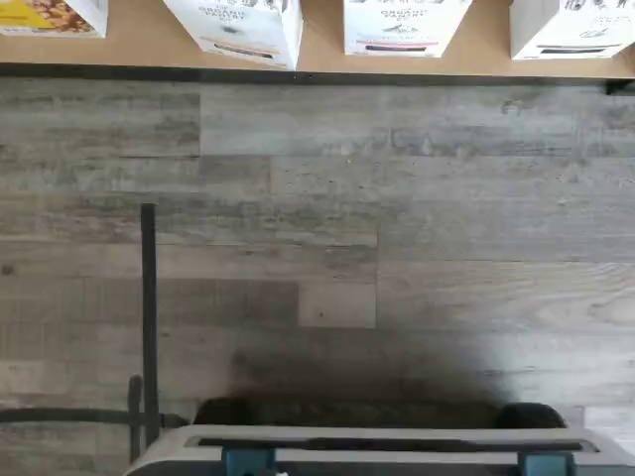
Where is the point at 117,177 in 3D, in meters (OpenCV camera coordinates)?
(-0.288, -0.099, 0.830)

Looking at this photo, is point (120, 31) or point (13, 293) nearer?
point (120, 31)

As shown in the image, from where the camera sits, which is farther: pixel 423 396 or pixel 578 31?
pixel 423 396

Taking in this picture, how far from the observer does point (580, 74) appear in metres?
0.741

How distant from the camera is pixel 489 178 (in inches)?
32.12

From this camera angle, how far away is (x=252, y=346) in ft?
2.718

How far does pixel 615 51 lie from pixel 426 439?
1.625ft

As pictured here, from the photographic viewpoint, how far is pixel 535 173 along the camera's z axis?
32.05 inches

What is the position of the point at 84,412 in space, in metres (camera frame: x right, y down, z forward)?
(-0.335, 0.227, 0.837)

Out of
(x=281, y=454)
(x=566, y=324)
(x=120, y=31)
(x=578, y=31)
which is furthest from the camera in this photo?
(x=566, y=324)

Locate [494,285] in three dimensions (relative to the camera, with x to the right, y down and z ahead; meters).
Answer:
(0.230, 0.049, 0.818)

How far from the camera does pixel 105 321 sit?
834mm

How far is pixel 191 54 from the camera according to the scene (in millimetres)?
752

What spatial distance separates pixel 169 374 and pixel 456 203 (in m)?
0.461

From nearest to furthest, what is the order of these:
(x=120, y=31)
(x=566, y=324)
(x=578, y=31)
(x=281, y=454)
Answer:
(x=281, y=454) < (x=578, y=31) < (x=120, y=31) < (x=566, y=324)

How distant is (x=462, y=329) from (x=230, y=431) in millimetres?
378

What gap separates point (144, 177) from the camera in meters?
0.829

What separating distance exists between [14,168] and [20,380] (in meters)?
0.295

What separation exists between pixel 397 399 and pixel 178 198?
0.409 meters

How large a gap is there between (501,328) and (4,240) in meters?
0.696

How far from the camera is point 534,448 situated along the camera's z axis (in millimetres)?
539

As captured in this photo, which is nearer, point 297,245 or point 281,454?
point 281,454

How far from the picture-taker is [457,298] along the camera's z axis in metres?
0.819
